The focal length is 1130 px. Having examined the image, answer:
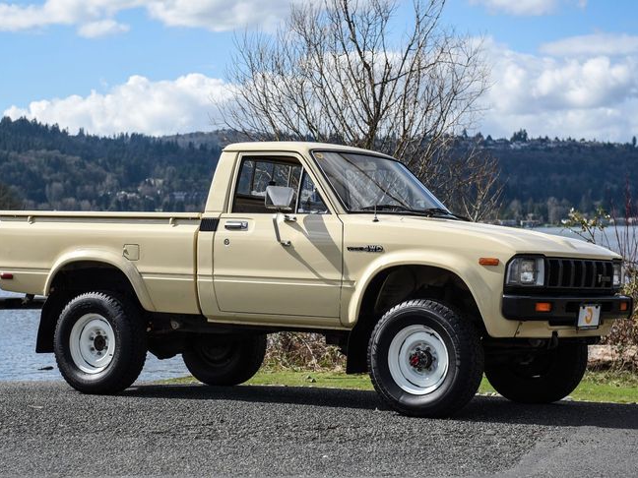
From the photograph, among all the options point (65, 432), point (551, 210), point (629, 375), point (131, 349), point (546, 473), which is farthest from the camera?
point (551, 210)

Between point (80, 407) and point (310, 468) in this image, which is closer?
point (310, 468)

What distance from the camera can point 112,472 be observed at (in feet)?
21.7

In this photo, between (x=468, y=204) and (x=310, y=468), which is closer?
(x=310, y=468)

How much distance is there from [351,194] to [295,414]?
6.09 feet

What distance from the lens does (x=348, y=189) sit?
367 inches

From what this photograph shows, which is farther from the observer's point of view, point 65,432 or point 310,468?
point 65,432

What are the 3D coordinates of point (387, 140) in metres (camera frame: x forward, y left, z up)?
(17.84, -1.07, 1.55)

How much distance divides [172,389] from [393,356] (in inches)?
115

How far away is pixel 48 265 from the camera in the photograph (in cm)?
1043

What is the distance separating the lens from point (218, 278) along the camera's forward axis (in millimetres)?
9525

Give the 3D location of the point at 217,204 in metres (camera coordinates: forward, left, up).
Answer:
(9.66, 0.87, 0.30)

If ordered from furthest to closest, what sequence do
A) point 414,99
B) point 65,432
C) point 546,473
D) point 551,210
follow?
point 551,210, point 414,99, point 65,432, point 546,473

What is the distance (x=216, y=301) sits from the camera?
9.60 metres

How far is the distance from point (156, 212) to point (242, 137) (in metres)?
9.07

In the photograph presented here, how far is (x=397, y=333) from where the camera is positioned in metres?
8.69

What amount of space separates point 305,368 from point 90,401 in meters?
7.06

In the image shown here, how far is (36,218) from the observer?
34.7 feet

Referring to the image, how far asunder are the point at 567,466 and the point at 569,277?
7.06 feet

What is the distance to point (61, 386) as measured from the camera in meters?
11.1

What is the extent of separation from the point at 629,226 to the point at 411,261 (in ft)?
21.8

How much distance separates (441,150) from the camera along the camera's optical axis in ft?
59.7

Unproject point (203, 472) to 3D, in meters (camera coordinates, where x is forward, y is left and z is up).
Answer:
(6.61, 0.67, -1.36)
